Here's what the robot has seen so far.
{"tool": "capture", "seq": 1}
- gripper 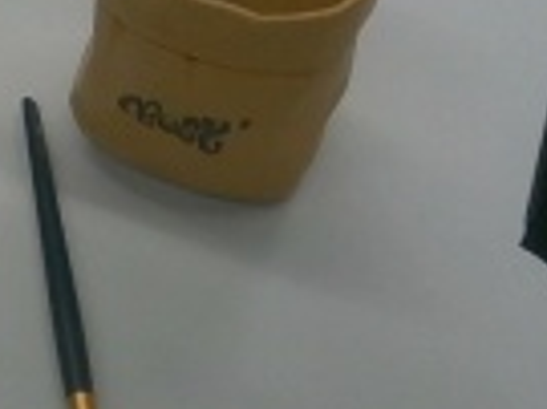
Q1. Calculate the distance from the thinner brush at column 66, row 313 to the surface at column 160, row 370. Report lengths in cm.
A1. 2.9 cm or so.

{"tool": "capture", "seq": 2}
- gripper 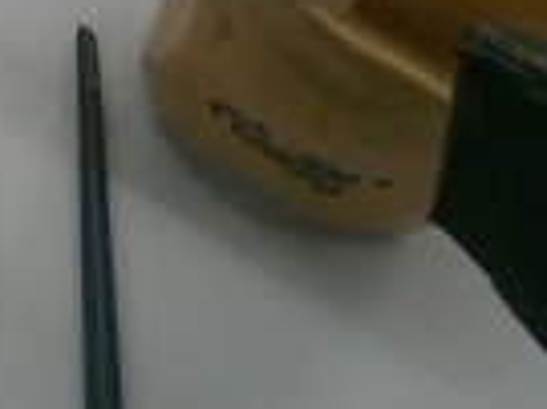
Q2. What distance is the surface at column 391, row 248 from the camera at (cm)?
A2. That's 22.0 cm.

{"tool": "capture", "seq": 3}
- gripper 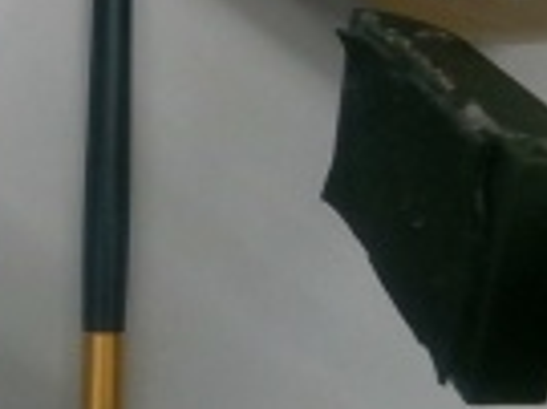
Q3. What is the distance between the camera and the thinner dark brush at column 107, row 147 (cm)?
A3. The depth is 15.2 cm.

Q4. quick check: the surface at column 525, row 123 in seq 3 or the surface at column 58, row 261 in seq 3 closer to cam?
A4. The surface at column 525, row 123 in seq 3, by the look of it.

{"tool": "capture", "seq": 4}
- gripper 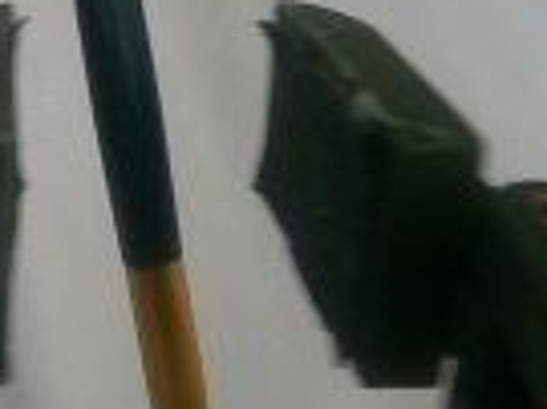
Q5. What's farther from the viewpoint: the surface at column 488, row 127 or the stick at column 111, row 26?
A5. That would be the surface at column 488, row 127.

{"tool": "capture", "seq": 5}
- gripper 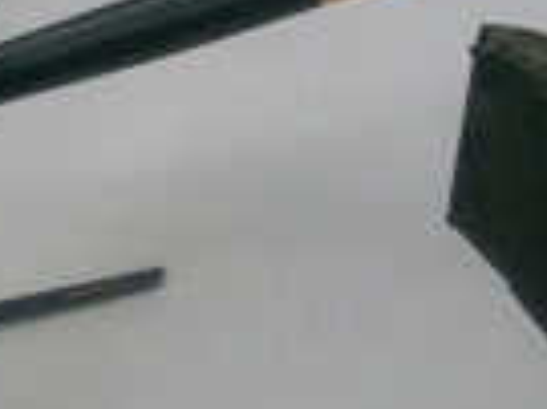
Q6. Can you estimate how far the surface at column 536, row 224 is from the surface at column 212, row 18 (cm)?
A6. 4.1 cm

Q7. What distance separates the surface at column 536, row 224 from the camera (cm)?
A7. 9.6 cm from the camera.

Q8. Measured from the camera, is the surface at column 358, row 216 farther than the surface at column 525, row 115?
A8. yes

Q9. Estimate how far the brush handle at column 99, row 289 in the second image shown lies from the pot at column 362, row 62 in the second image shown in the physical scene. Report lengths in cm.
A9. 8.5 cm or so.

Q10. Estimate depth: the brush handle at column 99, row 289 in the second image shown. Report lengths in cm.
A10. Looks like 19.9 cm.

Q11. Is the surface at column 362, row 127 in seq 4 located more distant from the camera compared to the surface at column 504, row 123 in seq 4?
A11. no

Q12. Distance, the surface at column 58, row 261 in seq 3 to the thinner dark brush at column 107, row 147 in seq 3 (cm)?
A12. Around 2.2 cm.

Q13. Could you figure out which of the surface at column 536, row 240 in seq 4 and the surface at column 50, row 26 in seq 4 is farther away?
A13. The surface at column 50, row 26 in seq 4 sits farther back.

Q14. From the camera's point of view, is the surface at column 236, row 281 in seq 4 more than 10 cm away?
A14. yes

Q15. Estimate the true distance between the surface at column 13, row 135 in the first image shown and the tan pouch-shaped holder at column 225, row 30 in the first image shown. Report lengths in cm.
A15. approx 9.6 cm

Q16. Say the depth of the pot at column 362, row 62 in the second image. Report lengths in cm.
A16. 14.9 cm or so.

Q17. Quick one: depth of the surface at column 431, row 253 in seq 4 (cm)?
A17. Roughly 8.5 cm from the viewpoint.

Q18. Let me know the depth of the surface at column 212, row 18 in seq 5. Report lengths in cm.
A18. 10.4 cm or so.

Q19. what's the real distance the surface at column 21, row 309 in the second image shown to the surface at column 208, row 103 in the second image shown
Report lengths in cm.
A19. 6.3 cm or so.

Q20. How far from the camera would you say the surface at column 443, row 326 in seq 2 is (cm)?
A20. 21.6 cm, roughly.

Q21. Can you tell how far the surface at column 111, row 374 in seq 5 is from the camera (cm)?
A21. Roughly 26.3 cm.

